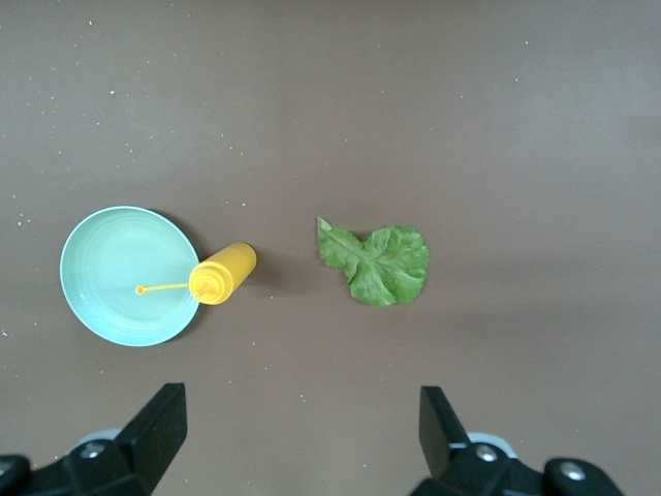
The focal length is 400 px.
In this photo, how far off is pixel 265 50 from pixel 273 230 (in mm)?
236

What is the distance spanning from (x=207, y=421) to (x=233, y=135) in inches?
16.77

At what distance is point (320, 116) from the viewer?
1.731 feet

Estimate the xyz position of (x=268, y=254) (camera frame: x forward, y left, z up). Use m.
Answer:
(0.562, 0.091, -0.007)

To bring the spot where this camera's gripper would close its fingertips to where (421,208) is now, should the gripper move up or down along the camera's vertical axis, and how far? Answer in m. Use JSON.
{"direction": "up", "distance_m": 0.116}

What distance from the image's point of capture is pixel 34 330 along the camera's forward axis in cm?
59.0

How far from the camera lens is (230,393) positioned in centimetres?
60.0

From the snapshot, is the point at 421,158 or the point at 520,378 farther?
the point at 520,378

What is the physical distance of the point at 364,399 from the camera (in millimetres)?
596

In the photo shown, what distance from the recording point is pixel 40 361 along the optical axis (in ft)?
1.963

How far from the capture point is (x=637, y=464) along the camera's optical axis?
0.601 m

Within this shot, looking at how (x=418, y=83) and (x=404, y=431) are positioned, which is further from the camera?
(x=404, y=431)

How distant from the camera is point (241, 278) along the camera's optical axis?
1.536ft

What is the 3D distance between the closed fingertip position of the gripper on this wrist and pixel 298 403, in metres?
0.470

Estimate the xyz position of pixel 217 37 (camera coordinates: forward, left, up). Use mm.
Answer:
(513, 150, 275)

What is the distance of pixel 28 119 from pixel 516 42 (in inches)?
25.79

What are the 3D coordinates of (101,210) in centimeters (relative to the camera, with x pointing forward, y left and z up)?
(55.6, 32.4, 5.5)

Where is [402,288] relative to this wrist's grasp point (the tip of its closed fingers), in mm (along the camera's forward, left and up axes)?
(392, -107, 6)

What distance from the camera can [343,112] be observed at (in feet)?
1.726

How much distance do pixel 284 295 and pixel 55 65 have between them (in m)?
0.432

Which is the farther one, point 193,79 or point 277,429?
point 277,429

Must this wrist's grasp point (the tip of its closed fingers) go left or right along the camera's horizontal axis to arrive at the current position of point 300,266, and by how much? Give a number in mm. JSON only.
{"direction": "left", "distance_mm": 35}

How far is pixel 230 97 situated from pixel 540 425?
648 millimetres

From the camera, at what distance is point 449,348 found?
57.9 cm

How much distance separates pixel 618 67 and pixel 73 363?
2.833 feet
